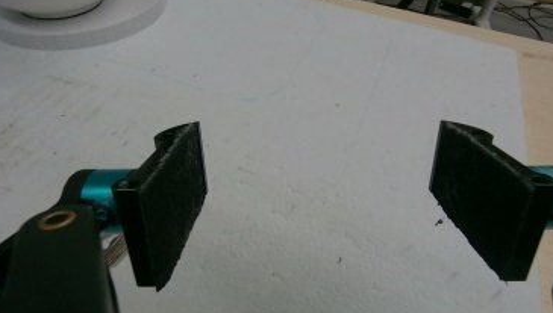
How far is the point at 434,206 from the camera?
20.1cm

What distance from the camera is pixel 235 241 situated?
0.185 meters

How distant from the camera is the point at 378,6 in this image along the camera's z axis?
38.9 cm

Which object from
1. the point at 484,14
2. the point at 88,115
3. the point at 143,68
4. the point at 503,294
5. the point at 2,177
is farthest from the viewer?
the point at 484,14

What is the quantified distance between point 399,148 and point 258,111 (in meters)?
0.109

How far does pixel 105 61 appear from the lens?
0.981 ft

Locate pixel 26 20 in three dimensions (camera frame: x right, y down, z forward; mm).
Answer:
(-231, -126, 316)

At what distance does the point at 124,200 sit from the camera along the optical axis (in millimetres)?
72

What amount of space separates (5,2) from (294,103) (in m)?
0.261

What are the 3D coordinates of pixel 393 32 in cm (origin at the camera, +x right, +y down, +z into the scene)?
(12.4, -13.2, 34.5)

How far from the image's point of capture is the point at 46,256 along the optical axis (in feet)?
0.194

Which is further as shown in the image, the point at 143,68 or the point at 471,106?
the point at 143,68

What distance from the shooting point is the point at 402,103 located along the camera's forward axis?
10.50 inches

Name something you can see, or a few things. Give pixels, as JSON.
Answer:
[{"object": "keys", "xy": [111, 251]}]

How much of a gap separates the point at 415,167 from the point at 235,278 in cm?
14.0

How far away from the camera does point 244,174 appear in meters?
0.217

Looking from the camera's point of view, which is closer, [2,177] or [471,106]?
[2,177]

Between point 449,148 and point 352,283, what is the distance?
98 mm
